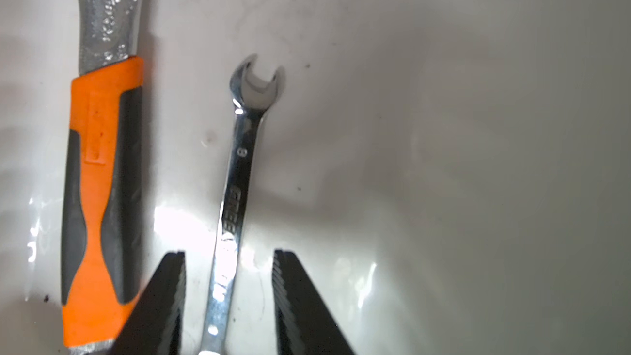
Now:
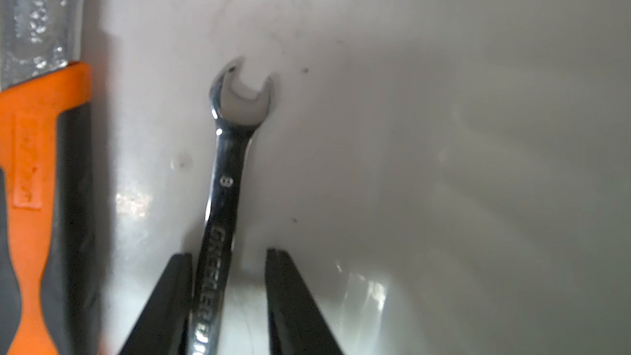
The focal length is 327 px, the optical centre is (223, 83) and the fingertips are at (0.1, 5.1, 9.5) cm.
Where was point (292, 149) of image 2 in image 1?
[294, 128]
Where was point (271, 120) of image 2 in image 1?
[278, 104]
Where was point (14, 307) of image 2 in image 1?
[80, 241]
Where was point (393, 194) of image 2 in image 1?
[376, 166]
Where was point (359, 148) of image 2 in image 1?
[348, 128]
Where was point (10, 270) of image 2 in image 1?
[80, 211]
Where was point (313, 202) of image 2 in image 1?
[311, 171]
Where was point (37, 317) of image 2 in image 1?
[97, 250]
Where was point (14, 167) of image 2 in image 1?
[87, 132]
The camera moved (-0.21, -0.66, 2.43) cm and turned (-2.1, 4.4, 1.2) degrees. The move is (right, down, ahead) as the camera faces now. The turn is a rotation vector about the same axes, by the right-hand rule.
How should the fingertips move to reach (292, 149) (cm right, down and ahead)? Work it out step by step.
Same point in image 1: (294, 128)
Lens distortion: small
Corrected for the turn = (294, 128) rotated by (2.1, -4.4, -1.2) degrees = (269, 114)
Parallax in y = 114 - 149 = -35 px
Pixels from centre = 114 - 83 = 31 px
Depth = (focal length · move down - pixels from centre · move ahead) / parallax = (327 · (-0.66) - 31 · 2.43) / (-35) = (-215.82 - 75.33) / (-35) = -291.15 / (-35) = 8.3 cm
Right of the camera = (x - centre x) · depth / focal length = (292 - 223) · 8.3 / 327 = 1.8 cm
Down from the camera = (y - centre y) · depth / focal length = (149 - 83) · 8.3 / 327 = 1.7 cm
From the fingertips = (right, down, depth) - fingertips = (1.8, 1.7, 8.3) - (0.1, 5.1, 9.5) = (1.7, -3.4, -1.2) cm
Between the fingers? no
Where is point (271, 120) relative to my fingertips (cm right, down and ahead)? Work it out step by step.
Same point in image 1: (278, 104)
Lens distortion: small
Corrected for the turn = (278, 104) rotated by (2.1, -4.4, -1.2) degrees = (253, 91)
Parallax in y = 91 - 120 = -29 px
Pixels from centre = 91 - 83 = 8 px
Depth = (focal length · move down - pixels from centre · move ahead) / parallax = (327 · (-0.66) - 8 · 2.43) / (-29) = (-215.82 - 19.44) / (-29) = -235.26 / (-29) = 8.1 cm
Right of the camera = (x - centre x) · depth / focal length = (271 - 223) · 8.1 / 327 = 1.2 cm
Down from the camera = (y - centre y) · depth / focal length = (120 - 83) · 8.1 / 327 = 0.9 cm
From the fingertips = (right, down, depth) - fingertips = (1.2, 0.9, 8.1) - (0.1, 5.1, 9.5) = (1.1, -4.2, -1.4) cm
Between the fingers? no
